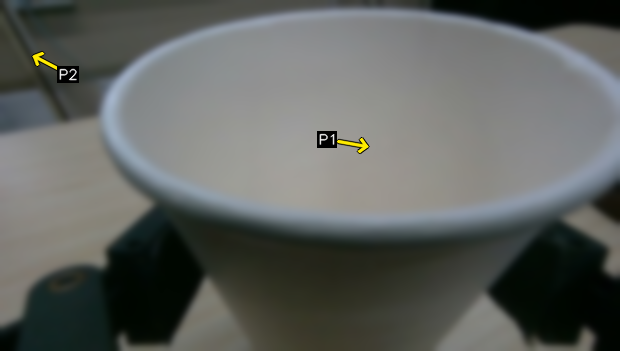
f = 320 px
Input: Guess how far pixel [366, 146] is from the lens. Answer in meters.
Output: 0.11 meters
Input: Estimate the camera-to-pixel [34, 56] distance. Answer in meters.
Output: 1.10 meters
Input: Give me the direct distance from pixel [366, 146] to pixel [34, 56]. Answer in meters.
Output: 1.46 meters
